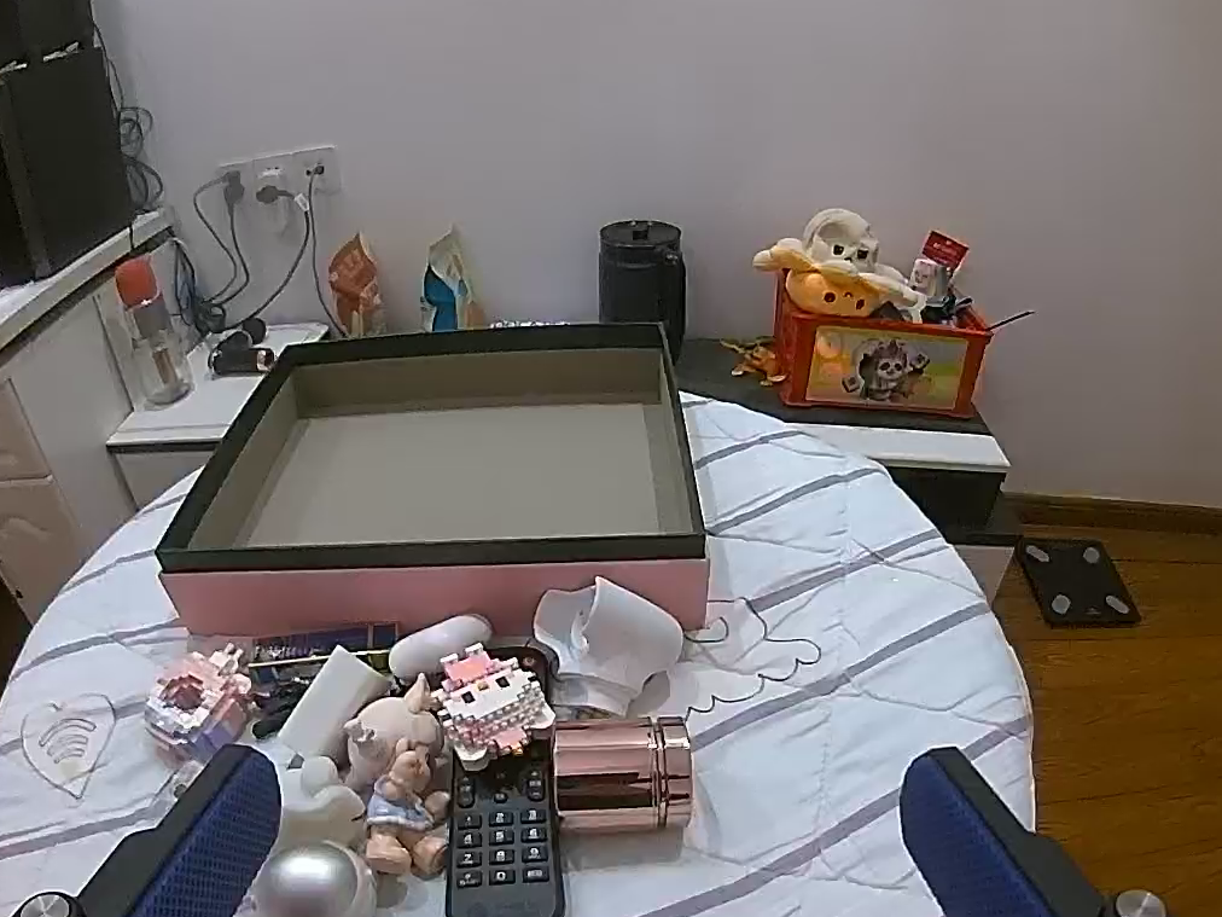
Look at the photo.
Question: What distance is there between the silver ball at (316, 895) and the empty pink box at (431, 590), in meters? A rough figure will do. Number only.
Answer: 0.16

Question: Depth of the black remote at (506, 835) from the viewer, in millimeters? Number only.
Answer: 274

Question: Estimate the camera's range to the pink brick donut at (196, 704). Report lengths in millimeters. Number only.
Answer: 314

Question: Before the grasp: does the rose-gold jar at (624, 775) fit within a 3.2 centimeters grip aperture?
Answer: Nope

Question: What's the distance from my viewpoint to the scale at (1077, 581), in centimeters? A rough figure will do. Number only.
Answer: 134

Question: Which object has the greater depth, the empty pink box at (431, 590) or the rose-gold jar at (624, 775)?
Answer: empty pink box

